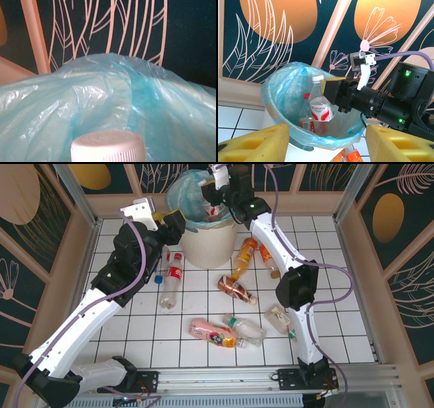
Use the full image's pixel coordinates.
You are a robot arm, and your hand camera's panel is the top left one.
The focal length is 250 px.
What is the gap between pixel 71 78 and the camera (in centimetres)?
18.1

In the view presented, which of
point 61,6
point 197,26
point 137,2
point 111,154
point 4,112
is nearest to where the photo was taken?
point 111,154

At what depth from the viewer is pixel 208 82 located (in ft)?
0.925

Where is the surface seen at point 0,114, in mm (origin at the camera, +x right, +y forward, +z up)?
(-76, 171, -23)

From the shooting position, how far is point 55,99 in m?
0.182

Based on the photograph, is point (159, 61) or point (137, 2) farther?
point (159, 61)

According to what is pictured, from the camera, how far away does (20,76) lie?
56.3cm

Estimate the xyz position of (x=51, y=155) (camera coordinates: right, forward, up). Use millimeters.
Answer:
(-46, 197, -60)

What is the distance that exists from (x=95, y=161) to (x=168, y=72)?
0.102 meters

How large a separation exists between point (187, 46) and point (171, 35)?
2.1cm

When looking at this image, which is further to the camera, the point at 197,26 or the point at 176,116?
the point at 197,26

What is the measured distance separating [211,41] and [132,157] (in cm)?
19.6

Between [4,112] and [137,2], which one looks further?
[137,2]

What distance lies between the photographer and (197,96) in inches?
6.58

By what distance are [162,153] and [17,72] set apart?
1.456 ft

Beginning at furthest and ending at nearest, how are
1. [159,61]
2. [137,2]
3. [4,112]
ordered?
[159,61]
[137,2]
[4,112]

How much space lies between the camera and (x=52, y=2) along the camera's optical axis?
37.1 cm

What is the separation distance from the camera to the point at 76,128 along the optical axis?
0.193 meters

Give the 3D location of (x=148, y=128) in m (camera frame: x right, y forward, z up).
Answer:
(0.032, 0.197, -0.037)

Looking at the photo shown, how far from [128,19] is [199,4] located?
0.278 ft

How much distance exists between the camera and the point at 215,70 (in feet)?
0.886

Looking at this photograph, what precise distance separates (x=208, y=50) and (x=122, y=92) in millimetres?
126

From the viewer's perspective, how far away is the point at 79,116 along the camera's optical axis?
0.624 feet
